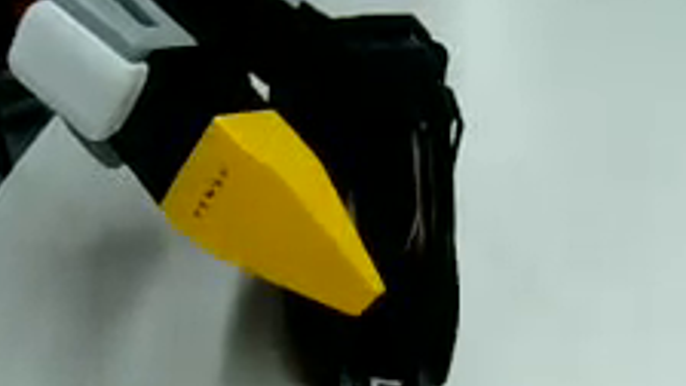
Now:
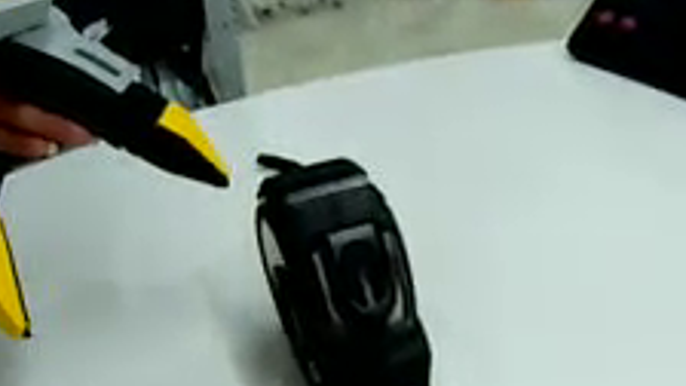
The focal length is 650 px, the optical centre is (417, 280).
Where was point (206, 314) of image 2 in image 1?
hidden
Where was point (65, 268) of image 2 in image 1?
hidden
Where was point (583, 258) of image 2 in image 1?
out of view
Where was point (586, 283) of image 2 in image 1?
out of view
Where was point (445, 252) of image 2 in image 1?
[566, 187]
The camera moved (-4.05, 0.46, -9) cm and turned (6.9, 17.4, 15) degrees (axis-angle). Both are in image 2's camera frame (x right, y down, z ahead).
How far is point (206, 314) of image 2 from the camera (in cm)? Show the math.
Match in image 1: hidden, so can't triangulate
Estimated depth ~ 31.8 cm
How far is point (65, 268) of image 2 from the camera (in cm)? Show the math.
Match in image 1: hidden, so can't triangulate
Estimated depth ~ 36.3 cm
